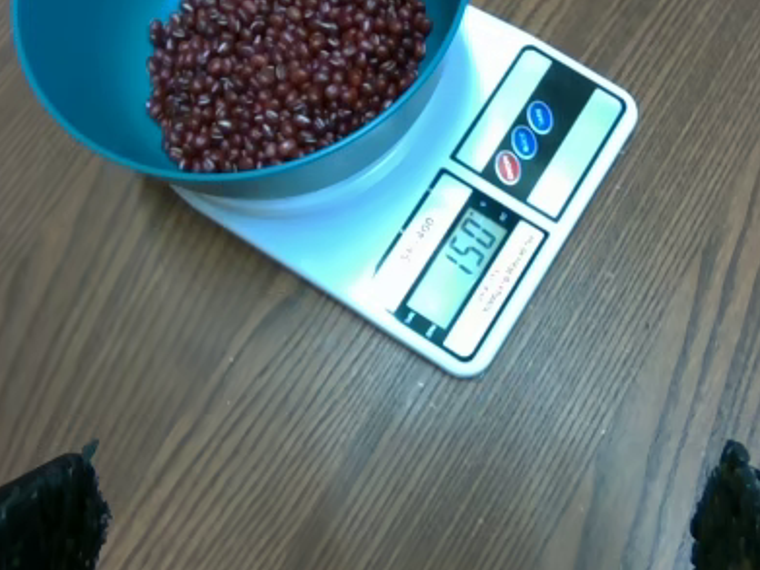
What is the Euclidean distance from the gripper fingertips to the display at (455, 269)? (in mm) Digits only.
Answer:
183
How far do I shift left or right to line up with the scale at (424, 240)? (in mm) Digits only. Use signs: + is right.
Answer:
6
Please report the distance between the lens and the scale at (424, 240). (in mm) Digits only.
Answer:
277
